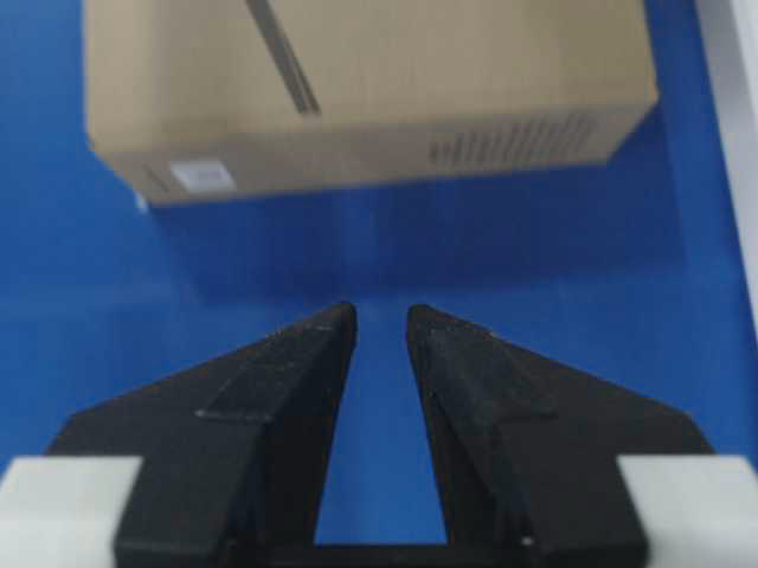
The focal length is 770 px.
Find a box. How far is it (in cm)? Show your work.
Pixel: (368, 84)
Endpoints: (87, 102), (656, 102)
Span in pixels = 656 − 87 = 569 px
Actual span ≈ 21.0 cm
Distance = focal length × actual span ÷ span in pixels = 770 × 21.0 ÷ 569 = 28.4 cm
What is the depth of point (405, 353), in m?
0.332
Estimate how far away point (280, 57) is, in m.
0.284
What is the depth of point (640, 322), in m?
0.332
